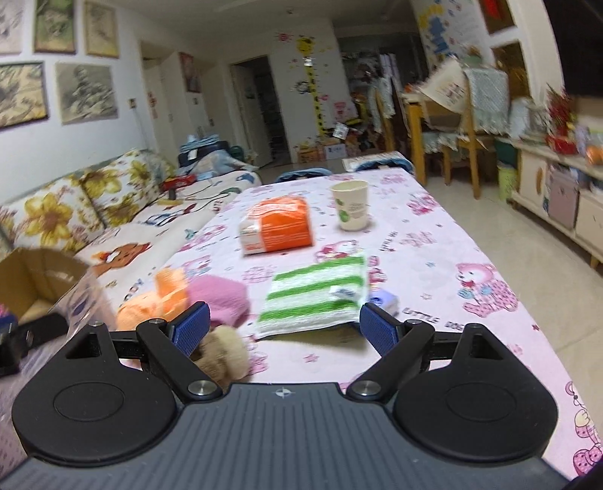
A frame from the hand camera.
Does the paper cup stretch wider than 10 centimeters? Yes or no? No.
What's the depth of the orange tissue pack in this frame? 44.1 centimeters.
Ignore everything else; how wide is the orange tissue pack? 11.4 centimeters.
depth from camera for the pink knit 30.4 centimeters.
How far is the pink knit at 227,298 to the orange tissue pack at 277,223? 17.2 centimeters.
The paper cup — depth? 44.5 centimeters.
